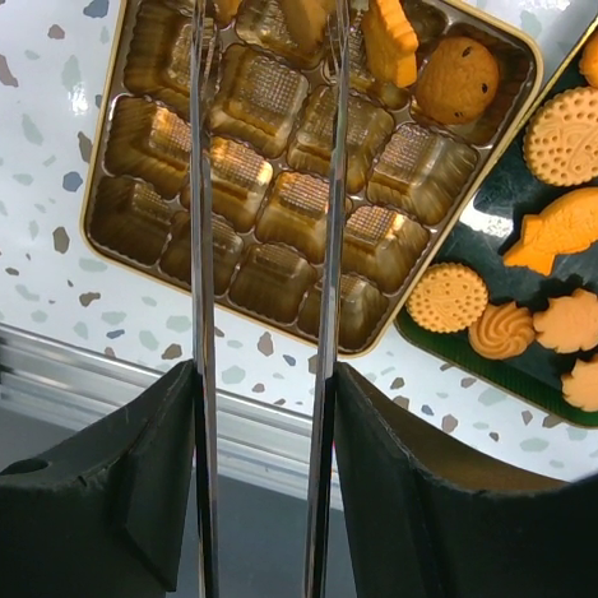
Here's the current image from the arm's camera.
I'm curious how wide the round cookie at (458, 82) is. 35mm
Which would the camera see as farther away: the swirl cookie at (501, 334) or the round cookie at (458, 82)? the swirl cookie
